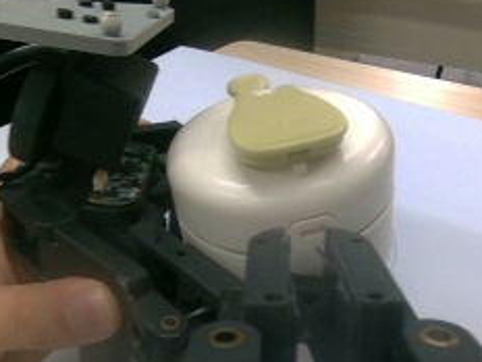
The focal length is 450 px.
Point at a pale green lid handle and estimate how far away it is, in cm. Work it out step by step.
Position in the image: (283, 123)
Edges: (229, 120), (345, 120)
Size in the image = 345 - 229 = 116 px
Actual size ~ 3.6 cm
Distance from the camera = focal length * actual size / size in the image = 450 * 3.6 / 116 = 14.0 cm
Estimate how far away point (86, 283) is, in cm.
12.6
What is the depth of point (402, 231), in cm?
27.4
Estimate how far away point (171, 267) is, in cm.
13.8
